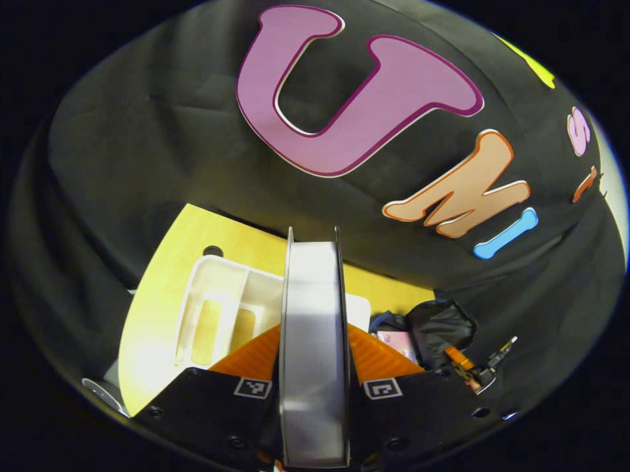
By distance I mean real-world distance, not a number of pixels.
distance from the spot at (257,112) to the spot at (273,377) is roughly 359 millimeters
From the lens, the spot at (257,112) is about 266 millimeters away.
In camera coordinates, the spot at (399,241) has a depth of 534 millimeters.
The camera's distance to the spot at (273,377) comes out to 83 millimeters.
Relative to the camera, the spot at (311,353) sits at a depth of 103 millimeters.
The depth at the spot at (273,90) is 230 millimeters.
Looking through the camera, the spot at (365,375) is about 81 millimeters away.
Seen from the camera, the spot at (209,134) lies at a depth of 300 millimeters.
